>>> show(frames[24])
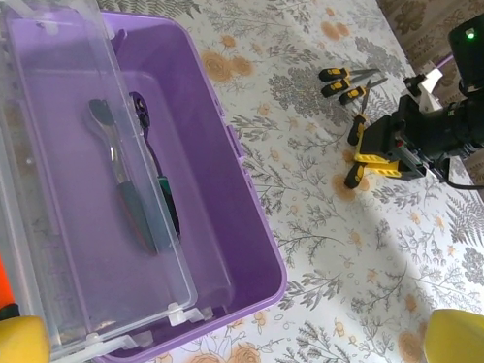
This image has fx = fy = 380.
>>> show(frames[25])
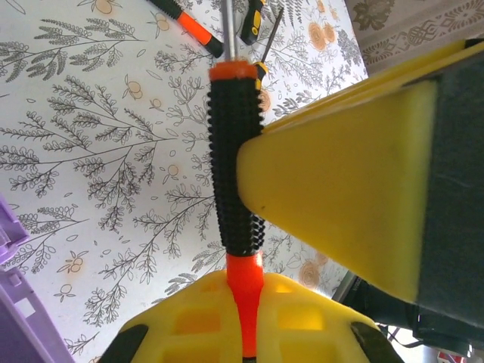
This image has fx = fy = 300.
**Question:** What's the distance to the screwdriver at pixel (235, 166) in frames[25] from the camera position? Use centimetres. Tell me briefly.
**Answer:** About 6.7 cm.

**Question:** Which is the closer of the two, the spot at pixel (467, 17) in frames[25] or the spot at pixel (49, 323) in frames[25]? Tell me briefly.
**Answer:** Going with the spot at pixel (49, 323) in frames[25].

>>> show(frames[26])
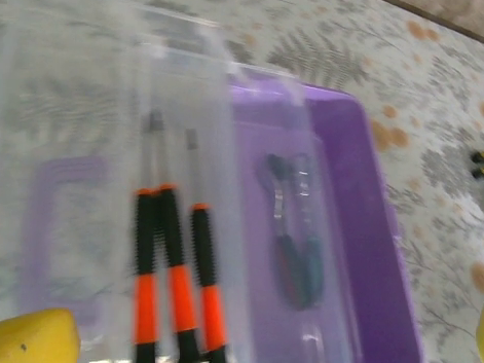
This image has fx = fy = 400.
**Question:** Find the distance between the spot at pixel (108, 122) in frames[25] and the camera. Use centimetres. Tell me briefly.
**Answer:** Roughly 20.7 cm from the viewpoint.

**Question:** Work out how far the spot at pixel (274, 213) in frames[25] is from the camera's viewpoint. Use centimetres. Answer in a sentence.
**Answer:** That's 6.1 cm.

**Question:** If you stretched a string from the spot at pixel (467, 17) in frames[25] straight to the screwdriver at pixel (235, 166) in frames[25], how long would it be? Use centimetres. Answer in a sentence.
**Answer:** I get 57.3 cm.

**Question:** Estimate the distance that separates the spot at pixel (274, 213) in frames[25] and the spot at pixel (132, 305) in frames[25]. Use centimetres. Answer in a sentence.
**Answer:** They're about 18.4 cm apart.

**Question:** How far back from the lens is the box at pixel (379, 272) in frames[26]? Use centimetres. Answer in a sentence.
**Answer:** It's 34.3 cm away.

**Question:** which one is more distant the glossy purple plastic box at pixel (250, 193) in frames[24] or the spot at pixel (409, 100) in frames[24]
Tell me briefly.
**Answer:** Looks like the spot at pixel (409, 100) in frames[24].

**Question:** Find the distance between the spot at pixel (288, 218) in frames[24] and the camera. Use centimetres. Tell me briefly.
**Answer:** Maybe 41.8 cm.

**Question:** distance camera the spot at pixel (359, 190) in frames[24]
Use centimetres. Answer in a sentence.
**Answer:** It's roughly 50.6 cm from the lens.

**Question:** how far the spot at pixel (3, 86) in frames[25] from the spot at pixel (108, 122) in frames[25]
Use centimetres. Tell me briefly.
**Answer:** Around 5.9 cm.

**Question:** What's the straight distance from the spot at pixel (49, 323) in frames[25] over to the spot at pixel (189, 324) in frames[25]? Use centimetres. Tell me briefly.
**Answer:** Just about 7.6 cm.

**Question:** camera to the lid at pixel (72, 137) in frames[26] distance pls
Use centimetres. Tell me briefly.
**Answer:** Depth: 34.0 cm.

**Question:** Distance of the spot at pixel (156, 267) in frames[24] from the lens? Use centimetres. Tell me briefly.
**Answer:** Approximately 31.1 cm.

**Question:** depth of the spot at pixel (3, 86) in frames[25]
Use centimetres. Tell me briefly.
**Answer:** 16.8 cm.

